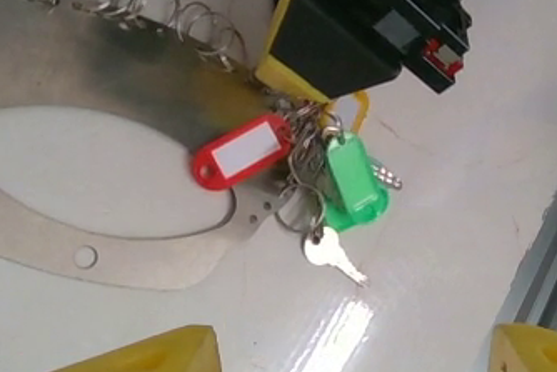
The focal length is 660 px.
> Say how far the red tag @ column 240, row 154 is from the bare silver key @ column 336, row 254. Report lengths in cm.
7.0 cm.
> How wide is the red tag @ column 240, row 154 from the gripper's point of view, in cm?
2.4 cm.
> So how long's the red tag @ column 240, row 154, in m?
0.051 m.
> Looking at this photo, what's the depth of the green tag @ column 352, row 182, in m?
0.323 m.
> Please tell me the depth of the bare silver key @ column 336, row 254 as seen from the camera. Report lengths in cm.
32.5 cm.
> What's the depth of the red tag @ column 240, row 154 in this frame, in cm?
30.4 cm.
